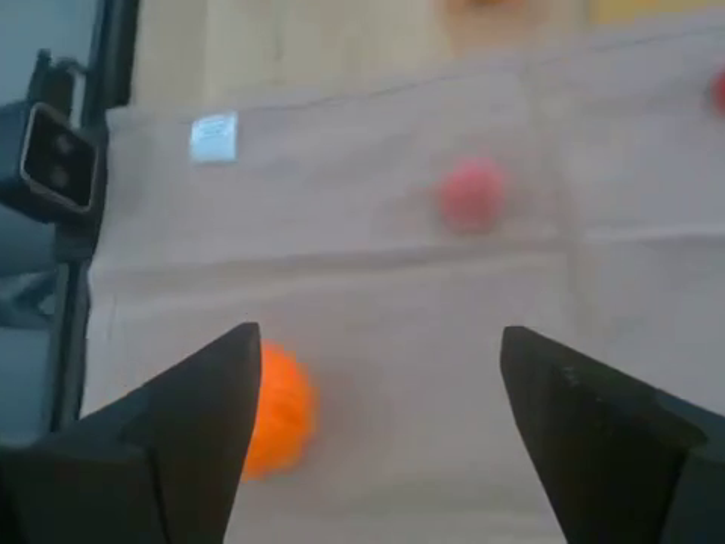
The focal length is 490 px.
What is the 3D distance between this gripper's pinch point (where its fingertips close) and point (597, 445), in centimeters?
4.5

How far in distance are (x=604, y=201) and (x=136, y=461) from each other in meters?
0.23

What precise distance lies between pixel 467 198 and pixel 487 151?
39mm

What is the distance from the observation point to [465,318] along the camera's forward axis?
221mm

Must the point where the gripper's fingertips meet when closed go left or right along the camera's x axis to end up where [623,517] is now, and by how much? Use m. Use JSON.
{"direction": "right", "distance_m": 0.032}

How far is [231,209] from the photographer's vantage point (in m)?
0.26

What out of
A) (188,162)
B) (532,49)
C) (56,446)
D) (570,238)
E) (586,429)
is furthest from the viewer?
(188,162)

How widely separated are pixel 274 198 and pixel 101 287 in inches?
4.03

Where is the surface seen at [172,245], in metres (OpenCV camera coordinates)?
(-0.101, -0.014, 0.258)

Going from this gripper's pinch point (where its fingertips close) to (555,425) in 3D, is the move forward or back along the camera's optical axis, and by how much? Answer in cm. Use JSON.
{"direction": "back", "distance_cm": 2.1}

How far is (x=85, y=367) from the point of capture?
24.2 centimetres

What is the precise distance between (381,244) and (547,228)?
0.253 ft

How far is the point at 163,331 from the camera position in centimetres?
24.1

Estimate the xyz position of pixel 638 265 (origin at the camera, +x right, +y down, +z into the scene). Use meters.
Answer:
(0.120, -0.003, 0.218)

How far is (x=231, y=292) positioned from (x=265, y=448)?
89mm

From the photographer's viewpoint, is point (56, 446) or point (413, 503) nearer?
point (56, 446)

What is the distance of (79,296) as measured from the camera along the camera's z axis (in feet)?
0.83

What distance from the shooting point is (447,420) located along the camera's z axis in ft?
0.68

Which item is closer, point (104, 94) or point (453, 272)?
point (453, 272)

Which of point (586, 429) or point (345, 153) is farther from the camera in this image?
point (345, 153)

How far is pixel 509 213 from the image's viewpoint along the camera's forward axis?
0.771 ft

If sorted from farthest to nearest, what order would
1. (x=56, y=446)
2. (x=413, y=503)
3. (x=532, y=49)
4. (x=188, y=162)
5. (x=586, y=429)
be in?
(x=188, y=162) → (x=532, y=49) → (x=413, y=503) → (x=586, y=429) → (x=56, y=446)

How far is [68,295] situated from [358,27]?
21.6 cm

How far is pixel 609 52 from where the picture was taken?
24.6 cm

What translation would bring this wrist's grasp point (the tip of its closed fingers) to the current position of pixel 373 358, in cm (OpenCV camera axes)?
(-0.1, 2.1, 11.1)

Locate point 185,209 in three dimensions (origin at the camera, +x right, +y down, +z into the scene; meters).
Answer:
(-0.097, -0.034, 0.264)

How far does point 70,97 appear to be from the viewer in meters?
0.28
